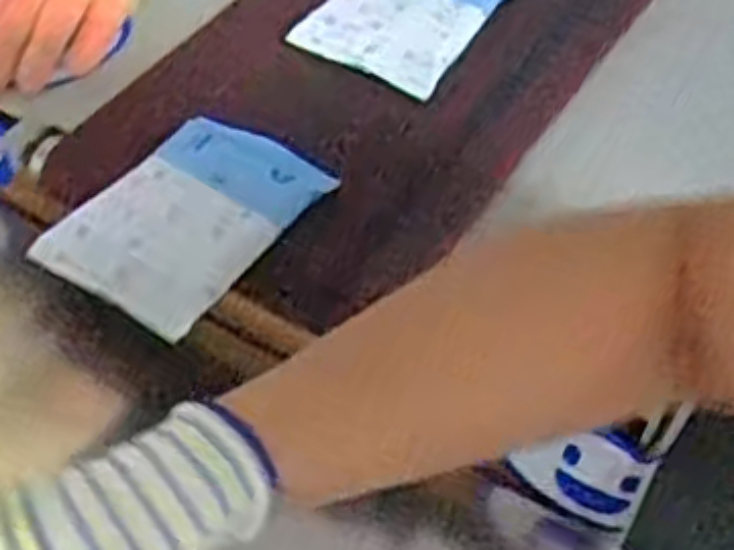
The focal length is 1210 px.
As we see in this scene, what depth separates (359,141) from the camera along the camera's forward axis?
72.7 centimetres

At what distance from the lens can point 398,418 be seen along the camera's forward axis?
0.41 metres

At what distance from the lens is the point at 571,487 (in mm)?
596

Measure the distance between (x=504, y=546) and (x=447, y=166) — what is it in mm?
228

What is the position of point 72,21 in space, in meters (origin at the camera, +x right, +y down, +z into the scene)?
(-0.164, -0.141, 0.662)

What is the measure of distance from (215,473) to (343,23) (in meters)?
0.41

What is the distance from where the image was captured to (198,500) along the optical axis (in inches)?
13.84

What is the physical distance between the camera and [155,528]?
34.7cm

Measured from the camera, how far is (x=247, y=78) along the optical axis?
712 millimetres

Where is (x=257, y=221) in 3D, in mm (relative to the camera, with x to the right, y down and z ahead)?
(-53, -26, 582)

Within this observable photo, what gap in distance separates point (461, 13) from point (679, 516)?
12.90 inches

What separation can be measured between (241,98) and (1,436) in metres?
0.42

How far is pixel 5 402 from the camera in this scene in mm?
961

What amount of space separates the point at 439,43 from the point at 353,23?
51 millimetres

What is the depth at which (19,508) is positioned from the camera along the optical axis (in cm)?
33.4

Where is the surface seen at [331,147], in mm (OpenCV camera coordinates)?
(-23, -77, 738)

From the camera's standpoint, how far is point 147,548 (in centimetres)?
34.6
